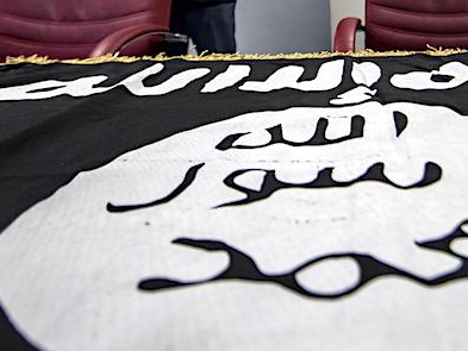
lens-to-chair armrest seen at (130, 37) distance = 2.21 meters
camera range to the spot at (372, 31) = 2.60 meters
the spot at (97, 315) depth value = 1.25 meters
